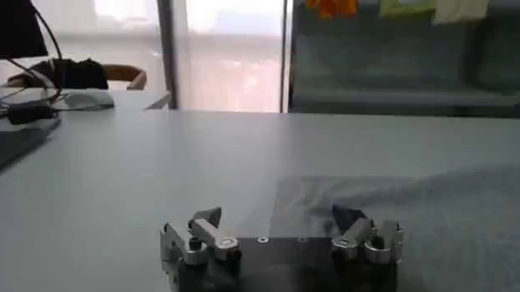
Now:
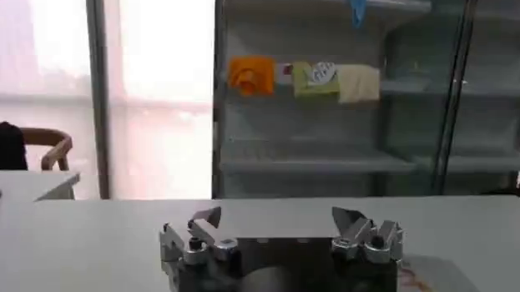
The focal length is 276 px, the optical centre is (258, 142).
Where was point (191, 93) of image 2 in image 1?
[256, 25]
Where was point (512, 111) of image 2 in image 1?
out of view
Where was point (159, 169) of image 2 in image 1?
[224, 105]
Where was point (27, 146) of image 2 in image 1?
[108, 82]
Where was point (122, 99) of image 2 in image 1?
[188, 32]
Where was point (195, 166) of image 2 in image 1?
[259, 102]
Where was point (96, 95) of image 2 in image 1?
[163, 28]
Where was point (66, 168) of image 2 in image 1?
hidden
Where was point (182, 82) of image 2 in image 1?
[247, 12]
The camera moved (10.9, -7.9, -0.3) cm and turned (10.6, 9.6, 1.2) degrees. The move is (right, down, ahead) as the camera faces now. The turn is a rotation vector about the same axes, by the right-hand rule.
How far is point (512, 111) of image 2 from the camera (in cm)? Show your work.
Match in image 1: out of view, so can't triangulate
Estimated depth: about 174.3 cm
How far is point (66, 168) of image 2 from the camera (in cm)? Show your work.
Match in image 1: hidden, so can't triangulate
Estimated depth: about 132.2 cm
